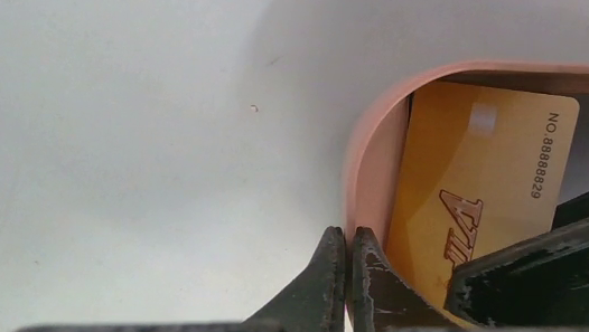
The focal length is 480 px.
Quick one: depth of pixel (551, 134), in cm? About 13.2 cm.
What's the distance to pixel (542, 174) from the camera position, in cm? About 13.3 cm.
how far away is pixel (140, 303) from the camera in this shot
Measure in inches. About 6.6 in.
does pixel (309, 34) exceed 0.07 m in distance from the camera Yes.
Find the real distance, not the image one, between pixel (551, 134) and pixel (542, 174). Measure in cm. About 1.2 cm.
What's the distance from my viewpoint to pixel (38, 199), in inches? About 6.3 in.
